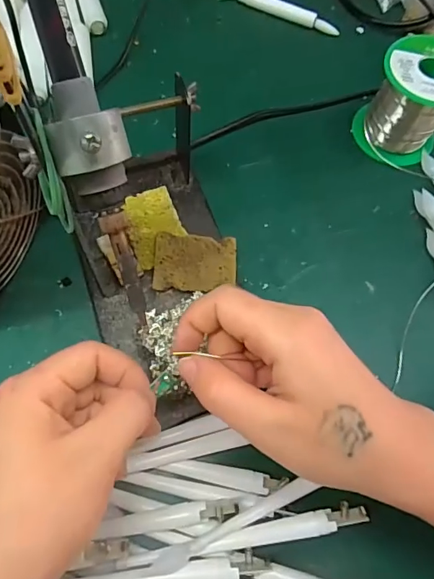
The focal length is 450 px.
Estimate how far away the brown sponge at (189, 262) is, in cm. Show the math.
Edge pixels: (154, 262), (236, 262)
Physical size ≈ 5.6 cm
Size in the image = 236 − 154 = 82 px
Depth = focal length × physical size ÷ size in the image = 450 × 5.6 ÷ 82 = 30.7 cm
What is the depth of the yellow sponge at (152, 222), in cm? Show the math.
Edge pixels: (129, 196), (152, 269)
Physical size ≈ 5.5 cm
Size in the image = √((152 − 129)² + (269 − 196)²) = 77 px
Depth = focal length × physical size ÷ size in the image = 450 × 5.5 ÷ 77 = 32.1 cm
